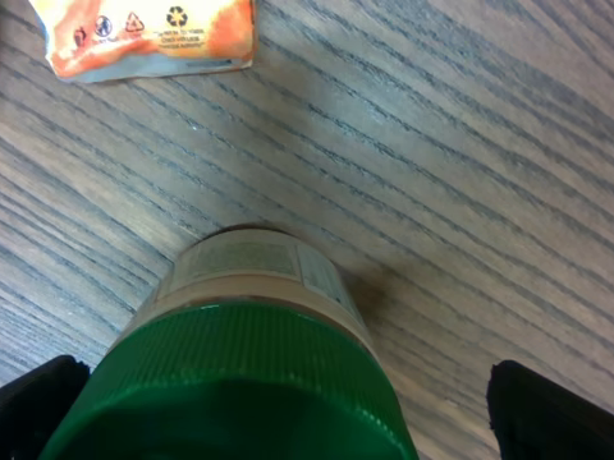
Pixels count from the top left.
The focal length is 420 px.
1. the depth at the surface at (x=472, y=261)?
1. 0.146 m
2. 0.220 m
1
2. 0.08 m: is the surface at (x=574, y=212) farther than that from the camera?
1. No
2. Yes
2
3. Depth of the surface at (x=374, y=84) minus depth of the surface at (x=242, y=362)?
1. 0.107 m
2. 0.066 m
2
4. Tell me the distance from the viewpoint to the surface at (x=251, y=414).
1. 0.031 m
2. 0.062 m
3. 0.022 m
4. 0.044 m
2
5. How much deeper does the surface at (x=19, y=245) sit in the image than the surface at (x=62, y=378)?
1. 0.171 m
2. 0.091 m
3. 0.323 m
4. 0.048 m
4
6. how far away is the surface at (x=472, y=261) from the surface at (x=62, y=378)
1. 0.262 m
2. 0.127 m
2
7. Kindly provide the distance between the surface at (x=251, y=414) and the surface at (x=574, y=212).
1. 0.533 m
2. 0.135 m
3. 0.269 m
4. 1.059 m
2
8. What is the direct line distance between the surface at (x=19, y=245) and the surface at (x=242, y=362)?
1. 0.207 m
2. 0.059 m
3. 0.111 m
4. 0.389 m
3
